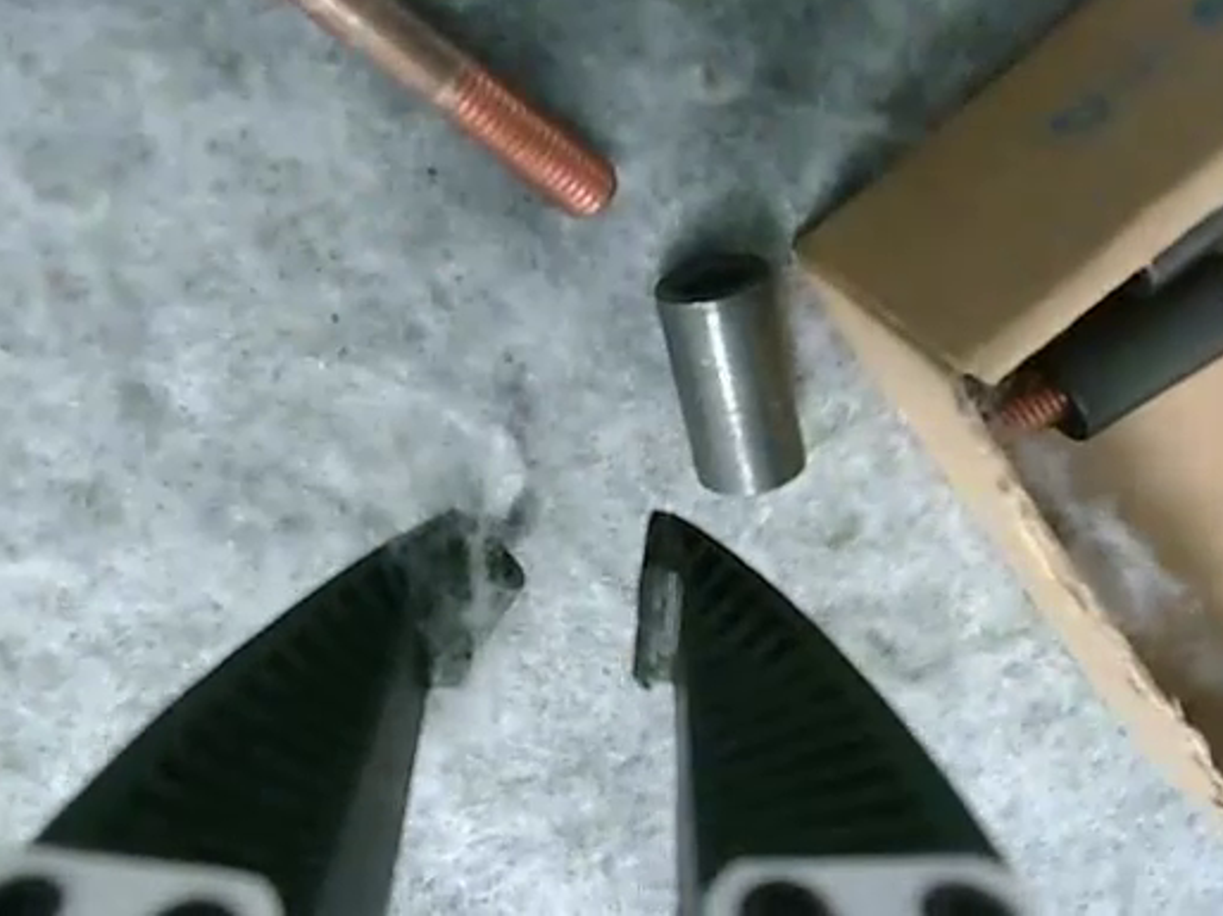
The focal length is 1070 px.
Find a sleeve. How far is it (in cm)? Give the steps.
Pixel: (734, 377)
Opposite edges: (705, 250), (764, 490)
Span in pixels = sqrt((764 - 705)**2 + (490 - 250)**2) = 247 px
Actual span ~ 3.9 cm
Distance from the camera = focal length * actual span / span in pixels = 1070 * 3.9 / 247 = 16.9 cm
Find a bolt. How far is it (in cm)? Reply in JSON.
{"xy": [348, 1], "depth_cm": 13.3}
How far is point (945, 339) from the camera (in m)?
0.132
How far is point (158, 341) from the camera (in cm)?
15.1
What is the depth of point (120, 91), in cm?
13.8
